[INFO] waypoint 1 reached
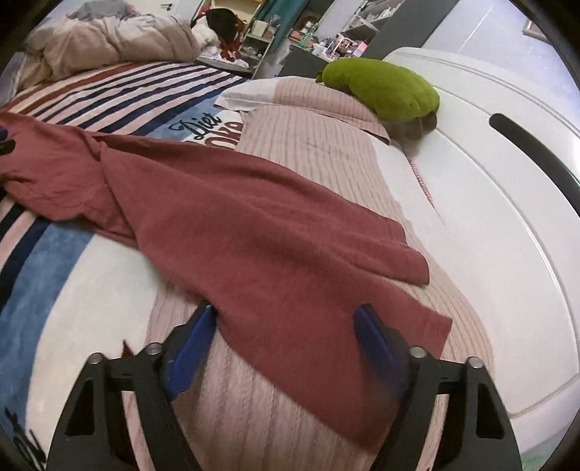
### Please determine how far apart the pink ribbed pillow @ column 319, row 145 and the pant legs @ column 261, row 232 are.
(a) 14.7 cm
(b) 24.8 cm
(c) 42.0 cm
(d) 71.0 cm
(b) 24.8 cm

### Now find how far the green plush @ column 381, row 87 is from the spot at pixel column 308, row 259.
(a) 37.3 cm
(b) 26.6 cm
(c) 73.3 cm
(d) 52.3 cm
(d) 52.3 cm

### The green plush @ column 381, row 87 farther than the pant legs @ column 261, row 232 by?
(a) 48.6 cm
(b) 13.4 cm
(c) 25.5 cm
(c) 25.5 cm

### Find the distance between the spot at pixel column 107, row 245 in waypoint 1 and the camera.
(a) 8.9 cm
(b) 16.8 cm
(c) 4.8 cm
(b) 16.8 cm

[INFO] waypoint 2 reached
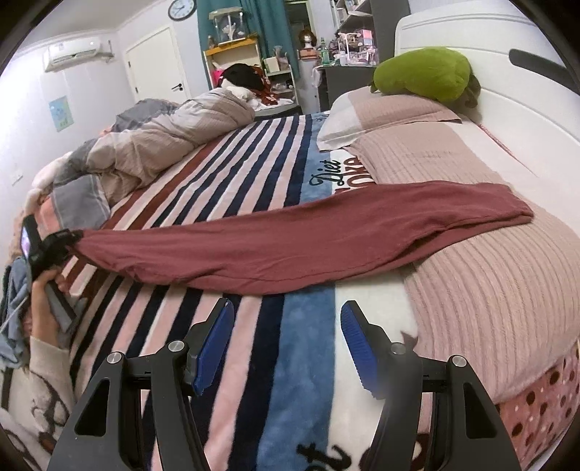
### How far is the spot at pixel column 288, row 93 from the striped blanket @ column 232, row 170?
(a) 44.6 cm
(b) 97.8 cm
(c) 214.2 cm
(c) 214.2 cm

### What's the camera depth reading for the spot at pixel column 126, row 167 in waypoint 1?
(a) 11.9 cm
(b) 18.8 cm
(b) 18.8 cm

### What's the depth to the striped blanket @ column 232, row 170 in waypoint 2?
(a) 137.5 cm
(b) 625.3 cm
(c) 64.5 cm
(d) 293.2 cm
(c) 64.5 cm

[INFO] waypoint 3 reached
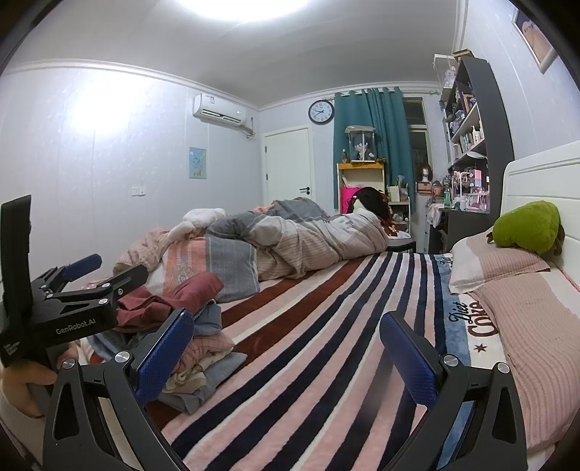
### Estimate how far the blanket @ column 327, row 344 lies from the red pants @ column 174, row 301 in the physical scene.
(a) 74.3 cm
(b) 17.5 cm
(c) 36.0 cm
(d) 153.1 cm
(c) 36.0 cm

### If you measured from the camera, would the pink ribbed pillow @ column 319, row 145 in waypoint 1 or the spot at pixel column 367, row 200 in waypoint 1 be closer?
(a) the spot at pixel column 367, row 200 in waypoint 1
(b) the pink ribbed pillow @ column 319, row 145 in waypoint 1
(a) the spot at pixel column 367, row 200 in waypoint 1

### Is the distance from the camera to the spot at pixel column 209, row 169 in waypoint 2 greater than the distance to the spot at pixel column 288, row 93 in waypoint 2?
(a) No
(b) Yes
(a) No

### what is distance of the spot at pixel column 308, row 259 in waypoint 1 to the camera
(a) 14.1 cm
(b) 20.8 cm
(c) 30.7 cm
(a) 14.1 cm

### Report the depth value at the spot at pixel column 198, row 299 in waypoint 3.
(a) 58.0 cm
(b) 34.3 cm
(b) 34.3 cm

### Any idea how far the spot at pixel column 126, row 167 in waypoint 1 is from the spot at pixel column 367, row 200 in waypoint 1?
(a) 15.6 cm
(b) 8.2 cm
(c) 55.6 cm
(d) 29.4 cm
(d) 29.4 cm

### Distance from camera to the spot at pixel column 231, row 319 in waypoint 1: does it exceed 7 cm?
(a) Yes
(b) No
(a) Yes

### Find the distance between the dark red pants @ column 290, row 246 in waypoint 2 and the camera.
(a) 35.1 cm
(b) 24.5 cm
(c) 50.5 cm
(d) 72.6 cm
(a) 35.1 cm

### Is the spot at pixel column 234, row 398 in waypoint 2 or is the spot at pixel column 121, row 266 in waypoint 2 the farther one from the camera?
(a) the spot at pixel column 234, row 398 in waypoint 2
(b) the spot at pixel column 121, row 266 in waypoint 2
(b) the spot at pixel column 121, row 266 in waypoint 2

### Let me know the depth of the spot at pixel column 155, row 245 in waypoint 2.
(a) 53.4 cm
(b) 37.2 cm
(b) 37.2 cm

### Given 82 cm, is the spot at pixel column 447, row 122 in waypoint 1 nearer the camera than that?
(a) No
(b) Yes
(b) Yes

